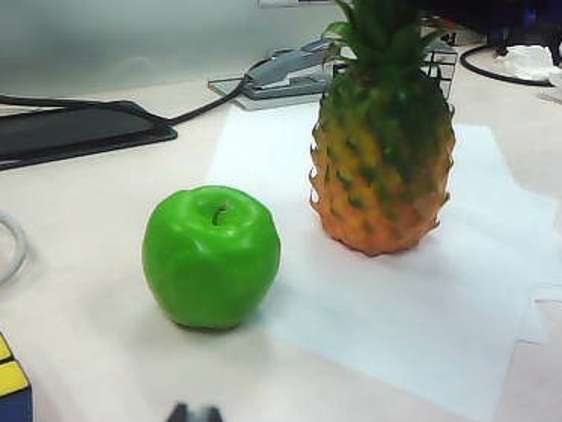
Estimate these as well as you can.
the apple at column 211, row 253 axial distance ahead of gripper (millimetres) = 223
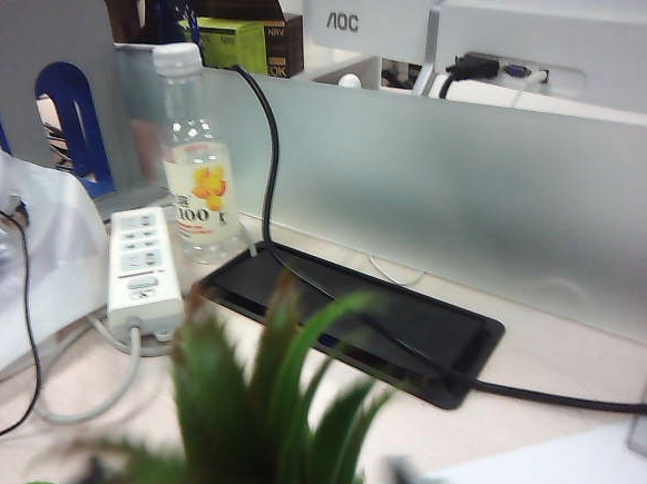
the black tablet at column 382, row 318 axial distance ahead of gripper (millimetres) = 282
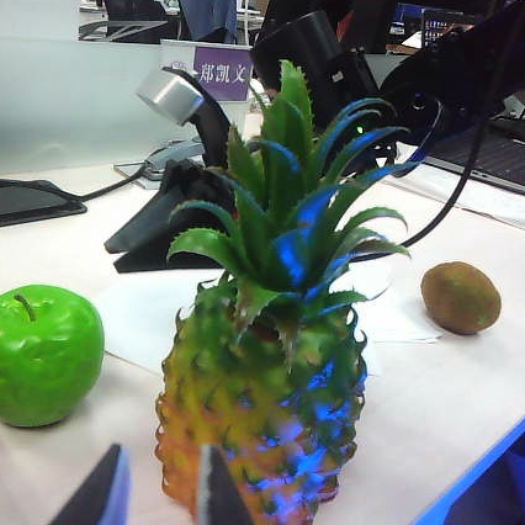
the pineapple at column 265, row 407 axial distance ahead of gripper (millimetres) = 108
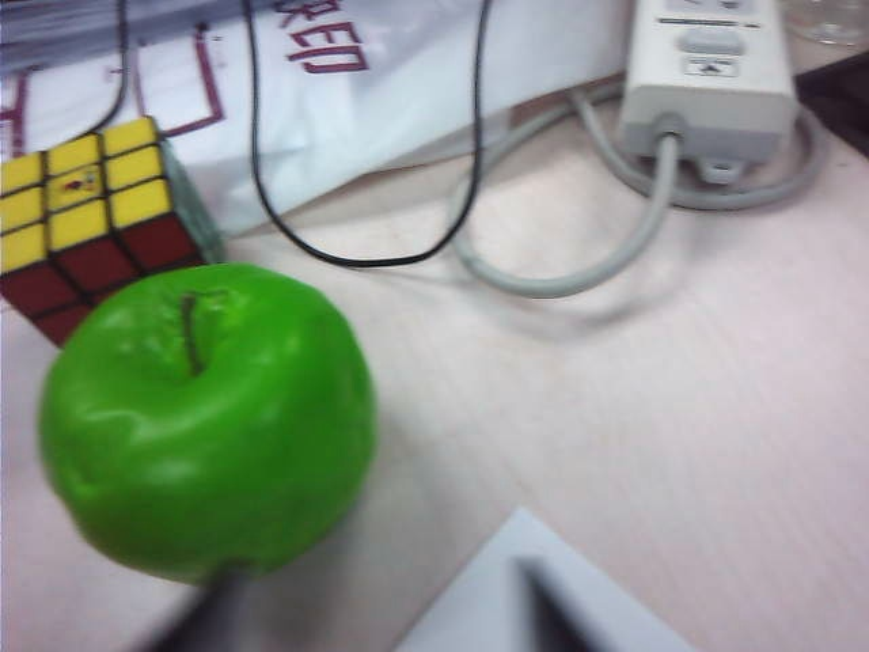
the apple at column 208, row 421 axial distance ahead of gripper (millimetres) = 36
